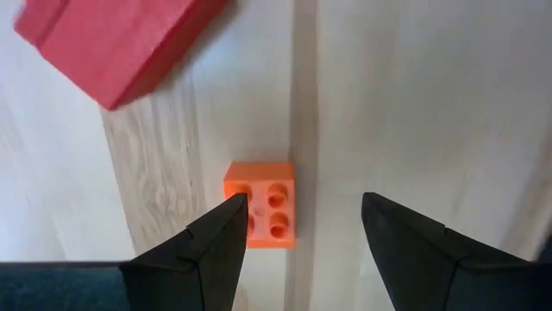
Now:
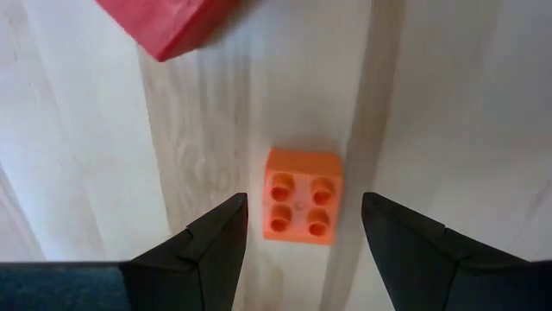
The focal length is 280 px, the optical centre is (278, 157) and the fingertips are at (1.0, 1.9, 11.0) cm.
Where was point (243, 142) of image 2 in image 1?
[197, 170]
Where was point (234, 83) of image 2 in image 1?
[183, 118]
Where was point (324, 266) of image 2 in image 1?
[284, 270]
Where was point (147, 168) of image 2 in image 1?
[112, 200]
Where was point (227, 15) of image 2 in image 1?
[173, 63]
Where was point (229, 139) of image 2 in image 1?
[184, 168]
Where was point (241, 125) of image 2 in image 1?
[192, 154]
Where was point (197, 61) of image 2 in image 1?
[150, 104]
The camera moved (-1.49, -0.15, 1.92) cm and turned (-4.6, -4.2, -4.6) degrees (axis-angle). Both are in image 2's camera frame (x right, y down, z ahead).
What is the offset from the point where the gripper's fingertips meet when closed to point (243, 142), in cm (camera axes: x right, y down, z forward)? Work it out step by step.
Match in image 1: (197, 170)
Lens distortion: small
Corrected for the turn = (197, 170) rotated by (4.6, 4.2, 4.6) degrees = (219, 142)
Shift in x = 219 − 243 = -24 px
Pixels from centre = 219 − 278 = -59 px
Depth = (focal length × move right − pixels from centre × move ahead) ÷ shift = (280 × (-1.49) − (-59) × 1.92) ÷ (-24) = (-417.2 − (-113.28)) ÷ (-24) = -303.92 ÷ (-24) = 12.7 cm
Right of the camera = (x − centre x) × depth ÷ focal length = (243 − 278) × 12.7 ÷ 280 = -1.6 cm
Down from the camera = (y − centre y) × depth ÷ focal length = (142 − 157) × 12.7 ÷ 280 = -0.7 cm
Offset = (right, down, depth) − fingertips = (-1.6, -0.7, 12.7) − (1.0, 1.9, 11.0) = (-2.6, -2.6, 1.7) cm
Is that point where the fingertips would close? no
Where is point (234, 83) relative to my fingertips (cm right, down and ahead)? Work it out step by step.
Match in image 1: (183, 118)
Lens distortion: small
Corrected for the turn = (183, 118) rotated by (4.6, 4.2, 4.6) degrees = (208, 89)
Shift in x = 208 − 234 = -26 px
Pixels from centre = 208 − 278 = -70 px
Depth = (focal length × move right − pixels from centre × move ahead) ÷ shift = (280 × (-1.49) − (-70) × 1.92) ÷ (-26) = (-417.2 − (-134.4)) ÷ (-26) = -282.8 ÷ (-26) = 10.9 cm
Right of the camera = (x − centre x) × depth ÷ focal length = (234 − 278) × 10.9 ÷ 280 = -1.7 cm
Down from the camera = (y − centre y) × depth ÷ focal length = (83 − 157) × 10.9 ÷ 280 = -2.9 cm
Offset = (right, down, depth) − fingertips = (-1.7, -2.9, 10.9) − (1.0, 1.9, 11.0) = (-2.7, -4.8, -0.1) cm
Is that point where the fingertips would close? no
